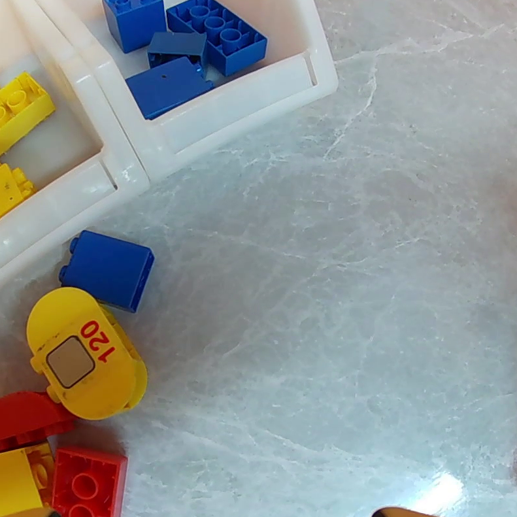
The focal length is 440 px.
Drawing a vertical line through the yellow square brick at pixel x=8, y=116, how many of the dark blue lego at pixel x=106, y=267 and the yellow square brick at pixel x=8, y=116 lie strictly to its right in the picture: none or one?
one
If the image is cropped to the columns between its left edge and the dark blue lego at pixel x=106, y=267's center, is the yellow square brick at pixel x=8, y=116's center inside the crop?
yes
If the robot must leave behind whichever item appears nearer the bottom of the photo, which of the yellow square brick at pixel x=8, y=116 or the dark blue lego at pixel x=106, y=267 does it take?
the yellow square brick
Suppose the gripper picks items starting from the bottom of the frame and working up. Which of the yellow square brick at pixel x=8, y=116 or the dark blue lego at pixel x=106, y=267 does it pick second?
the yellow square brick
